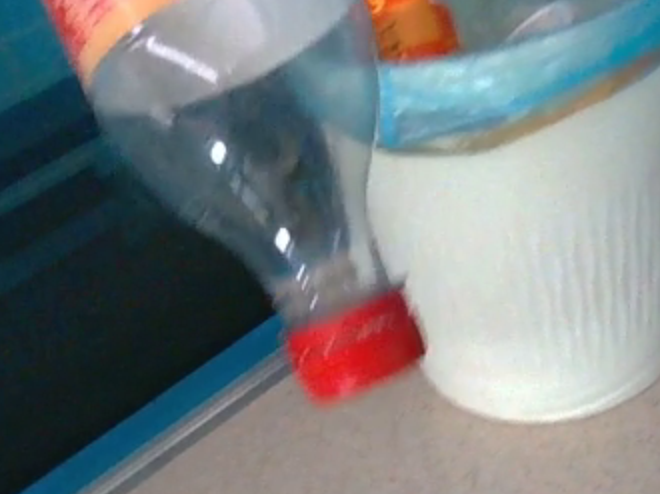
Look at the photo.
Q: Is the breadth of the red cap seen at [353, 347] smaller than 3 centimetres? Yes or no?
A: Yes.
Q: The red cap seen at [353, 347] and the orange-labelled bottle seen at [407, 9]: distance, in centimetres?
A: Approximately 36 centimetres.
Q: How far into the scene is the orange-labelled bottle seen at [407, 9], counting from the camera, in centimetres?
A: 46 centimetres, roughly.
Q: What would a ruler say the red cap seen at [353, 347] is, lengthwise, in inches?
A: Approximately 1 inch.
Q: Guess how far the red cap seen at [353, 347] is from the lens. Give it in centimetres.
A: Looks like 17 centimetres.
